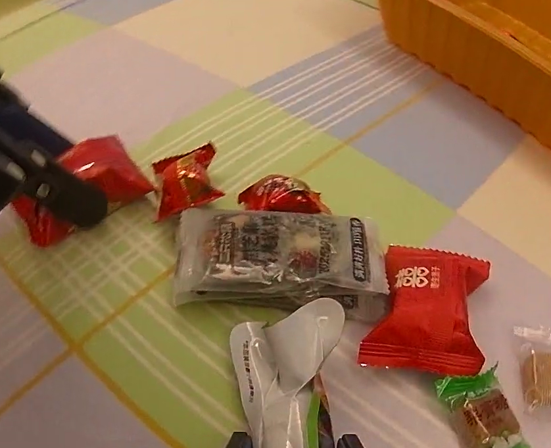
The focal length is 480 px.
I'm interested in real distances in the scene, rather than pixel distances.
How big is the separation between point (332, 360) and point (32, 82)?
26.8 cm

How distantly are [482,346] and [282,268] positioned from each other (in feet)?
0.29

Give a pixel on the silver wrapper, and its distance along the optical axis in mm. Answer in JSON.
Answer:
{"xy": [287, 412], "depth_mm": 123}

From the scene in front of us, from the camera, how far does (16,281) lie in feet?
0.64

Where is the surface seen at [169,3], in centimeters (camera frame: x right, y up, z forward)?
(-8.7, 18.7, 37.6)

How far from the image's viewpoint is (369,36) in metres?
0.35

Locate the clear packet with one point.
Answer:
(277, 258)

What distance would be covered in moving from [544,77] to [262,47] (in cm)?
18.2

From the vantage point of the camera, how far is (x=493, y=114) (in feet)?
0.97

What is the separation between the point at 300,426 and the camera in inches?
4.74

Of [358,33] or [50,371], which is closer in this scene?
[50,371]

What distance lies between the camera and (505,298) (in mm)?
201

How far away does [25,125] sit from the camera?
0.20 m

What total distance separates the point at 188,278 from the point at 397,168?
131 mm

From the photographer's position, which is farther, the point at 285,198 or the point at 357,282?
the point at 285,198

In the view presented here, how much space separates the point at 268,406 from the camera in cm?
12.5

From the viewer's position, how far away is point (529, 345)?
18.6 centimetres

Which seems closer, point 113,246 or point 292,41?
point 113,246

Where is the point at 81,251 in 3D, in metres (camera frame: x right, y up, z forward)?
(-0.085, -0.009, 0.206)
